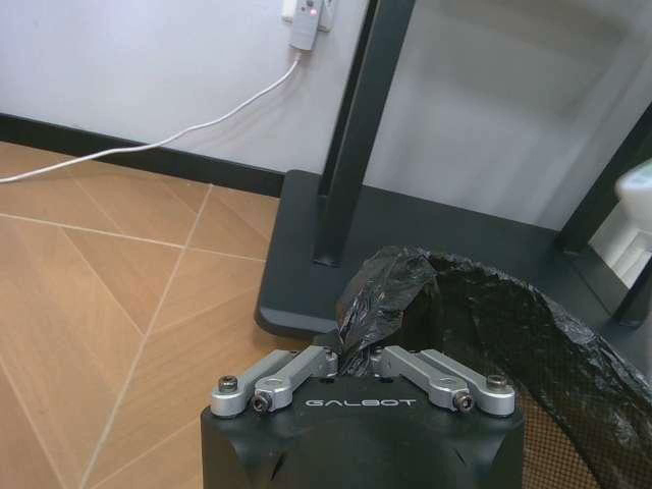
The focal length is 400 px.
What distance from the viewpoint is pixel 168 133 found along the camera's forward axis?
0.814 metres

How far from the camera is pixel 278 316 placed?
1.657 ft

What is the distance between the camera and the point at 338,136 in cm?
70.3

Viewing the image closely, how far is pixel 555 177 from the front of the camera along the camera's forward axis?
895 millimetres

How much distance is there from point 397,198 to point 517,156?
0.276m

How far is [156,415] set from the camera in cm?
45.2

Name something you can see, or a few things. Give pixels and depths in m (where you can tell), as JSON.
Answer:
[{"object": "black bag liner", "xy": [488, 317], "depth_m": 0.273}, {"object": "white cable", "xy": [152, 146]}]

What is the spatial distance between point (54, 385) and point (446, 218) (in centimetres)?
70.8

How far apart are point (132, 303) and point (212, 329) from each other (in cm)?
12.0

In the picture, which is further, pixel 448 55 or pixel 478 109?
pixel 478 109

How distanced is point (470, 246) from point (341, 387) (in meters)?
0.666

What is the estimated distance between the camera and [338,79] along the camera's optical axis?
0.760m

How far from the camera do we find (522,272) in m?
0.731

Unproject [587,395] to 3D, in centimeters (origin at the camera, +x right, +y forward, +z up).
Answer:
(15.3, 23.4, -8.6)

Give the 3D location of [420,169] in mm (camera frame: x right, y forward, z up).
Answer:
(202, 876, 176)

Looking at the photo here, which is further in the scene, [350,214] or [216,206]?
[216,206]

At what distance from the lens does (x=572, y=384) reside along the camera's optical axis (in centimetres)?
24.0

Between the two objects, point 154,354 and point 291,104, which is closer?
point 154,354
